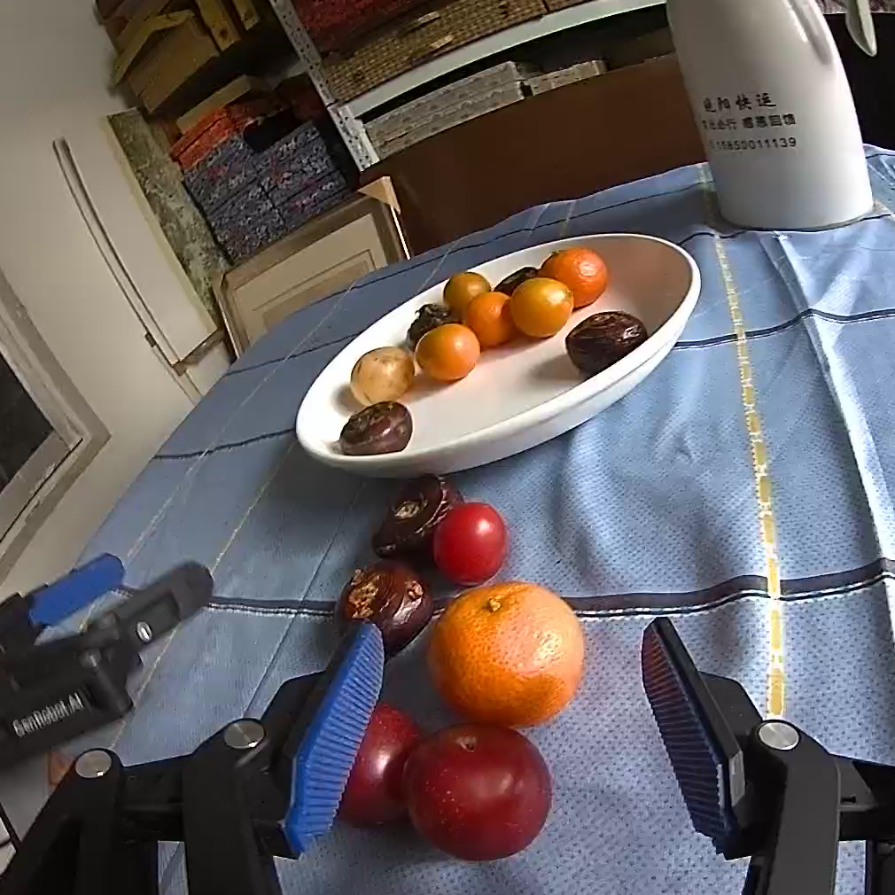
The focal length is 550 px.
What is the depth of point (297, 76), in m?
1.286
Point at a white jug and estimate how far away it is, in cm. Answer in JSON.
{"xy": [758, 60], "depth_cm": 26.6}
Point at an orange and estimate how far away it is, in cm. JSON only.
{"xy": [508, 644], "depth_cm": 14.2}
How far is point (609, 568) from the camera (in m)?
0.192
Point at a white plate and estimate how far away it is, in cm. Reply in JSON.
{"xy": [508, 380], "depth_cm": 31.0}
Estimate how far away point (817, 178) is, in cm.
31.1
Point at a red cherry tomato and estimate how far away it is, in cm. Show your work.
Position in the image: (468, 544)
Edge pixels: (432, 543), (505, 543)
Size in pixels = 505 - 432 = 73 px
Actual size: about 2.7 cm
Distance = focal length * actual size / size in pixels = 550 * 2.7 / 73 = 20.3 cm
